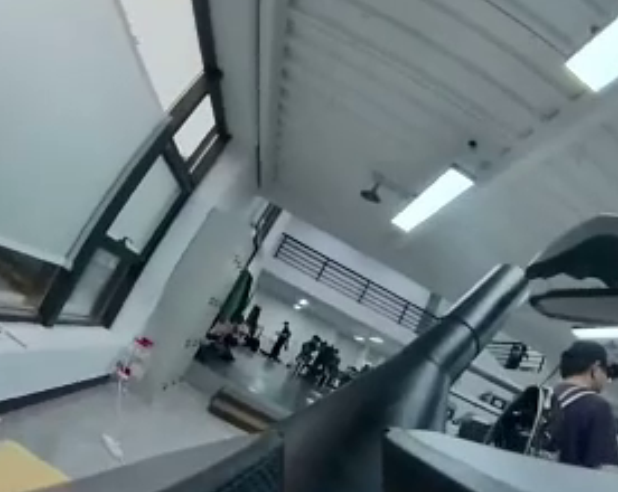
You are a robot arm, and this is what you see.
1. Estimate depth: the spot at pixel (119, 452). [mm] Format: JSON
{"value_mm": 1650}
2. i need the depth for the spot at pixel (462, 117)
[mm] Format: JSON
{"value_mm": 2118}
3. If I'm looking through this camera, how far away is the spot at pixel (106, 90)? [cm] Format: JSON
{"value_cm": 162}
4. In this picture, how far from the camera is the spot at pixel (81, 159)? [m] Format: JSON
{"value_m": 1.72}
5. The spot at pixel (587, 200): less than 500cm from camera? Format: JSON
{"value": true}
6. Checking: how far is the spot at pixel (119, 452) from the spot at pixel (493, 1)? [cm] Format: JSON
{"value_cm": 317}
